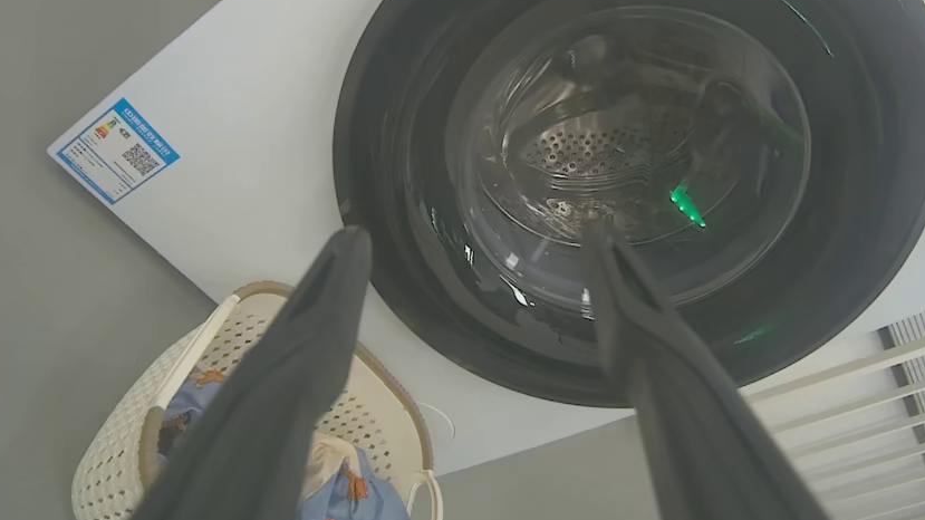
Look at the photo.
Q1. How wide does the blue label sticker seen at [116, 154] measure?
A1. 6.9 centimetres

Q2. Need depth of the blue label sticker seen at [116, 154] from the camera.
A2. 50.1 centimetres

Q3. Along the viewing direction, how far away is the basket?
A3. 61.2 centimetres

